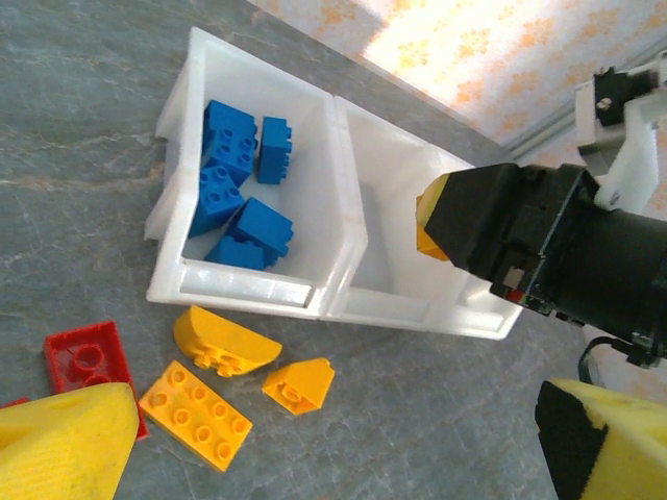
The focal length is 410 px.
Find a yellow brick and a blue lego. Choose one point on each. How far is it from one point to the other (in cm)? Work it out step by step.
Yellow brick: at (186, 408), depth ≈ 23.2 cm
Blue lego: at (276, 134), depth ≈ 32.4 cm
Difference in the image plane ≈ 18.6 cm
Depth difference = 32.4 - 23.2 = 9.2 cm
Straight-line distance = √(difference in the image plane² + depth difference²) = √(18.6² + 9.2²) = 20.8 cm
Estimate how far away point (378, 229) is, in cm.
42.7
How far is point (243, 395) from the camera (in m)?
0.270
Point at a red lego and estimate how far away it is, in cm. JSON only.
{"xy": [84, 356], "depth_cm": 21.0}
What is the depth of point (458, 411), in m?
0.386
